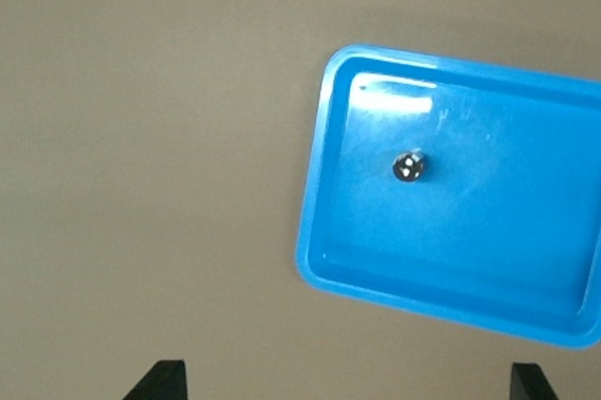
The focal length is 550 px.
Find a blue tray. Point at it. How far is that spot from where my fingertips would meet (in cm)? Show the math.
Where the fingertips would meet: pixel (348, 394), depth ≈ 16.4 cm
Blue tray: pixel (509, 236), depth ≈ 58.5 cm
Ahead = object depth − fingertip depth = 58.5 − 16.4 = 42.1 cm
Right of the fingertips ≈ 14.5 cm
Down from the fingertips ≈ -0.9 cm
Straight-line distance = √(ahead² + right² + down²) = √(42.1² + 14.5² + (-0.9)²) = 44.5 cm
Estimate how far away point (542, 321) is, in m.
0.57
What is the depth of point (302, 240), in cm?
60.2
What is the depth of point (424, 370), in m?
0.62
